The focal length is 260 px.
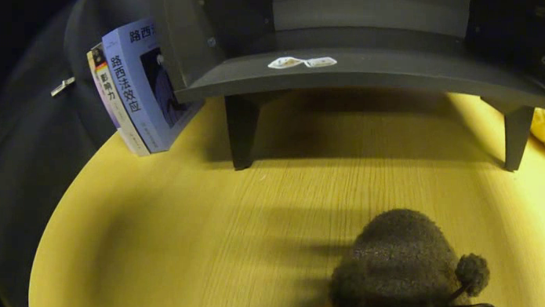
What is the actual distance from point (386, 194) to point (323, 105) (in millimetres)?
218

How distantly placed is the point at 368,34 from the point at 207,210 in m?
0.326

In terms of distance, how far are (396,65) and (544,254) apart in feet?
0.778

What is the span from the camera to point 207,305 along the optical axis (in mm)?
170

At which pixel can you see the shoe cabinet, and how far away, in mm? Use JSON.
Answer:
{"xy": [351, 70], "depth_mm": 176}

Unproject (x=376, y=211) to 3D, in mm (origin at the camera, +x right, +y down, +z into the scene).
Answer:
(90, 58, 205)

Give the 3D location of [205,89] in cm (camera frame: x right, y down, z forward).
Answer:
(-6.0, -6.3, 21.3)

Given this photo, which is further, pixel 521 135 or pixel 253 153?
pixel 253 153

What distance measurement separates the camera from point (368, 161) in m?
0.263

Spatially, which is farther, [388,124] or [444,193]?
[388,124]

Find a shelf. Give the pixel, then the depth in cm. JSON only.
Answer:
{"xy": [371, 15], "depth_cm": 37.0}

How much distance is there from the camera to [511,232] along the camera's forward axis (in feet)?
0.472

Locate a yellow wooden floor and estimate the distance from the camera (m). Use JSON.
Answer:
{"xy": [177, 238], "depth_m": 0.236}

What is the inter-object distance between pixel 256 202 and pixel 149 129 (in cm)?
24.0

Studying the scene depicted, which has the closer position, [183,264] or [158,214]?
[183,264]

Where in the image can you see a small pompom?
(472, 272)

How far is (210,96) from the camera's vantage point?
215 mm

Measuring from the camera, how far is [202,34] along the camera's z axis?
23.4 cm

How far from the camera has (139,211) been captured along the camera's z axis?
0.287 meters

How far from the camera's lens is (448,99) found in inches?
14.18

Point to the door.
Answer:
(45, 105)

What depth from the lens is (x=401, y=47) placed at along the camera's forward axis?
0.767 ft

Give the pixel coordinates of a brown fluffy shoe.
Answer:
[401, 285]
